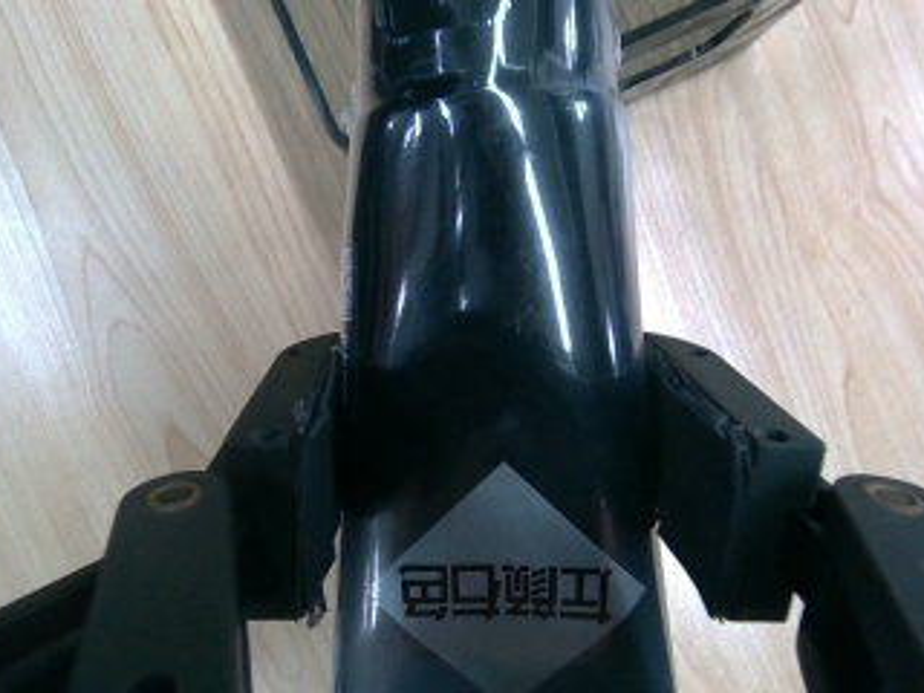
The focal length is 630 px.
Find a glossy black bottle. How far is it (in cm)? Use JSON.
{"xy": [495, 333], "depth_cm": 8.0}
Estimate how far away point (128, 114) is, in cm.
22.2
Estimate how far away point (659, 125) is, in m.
0.223
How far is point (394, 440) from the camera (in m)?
0.083
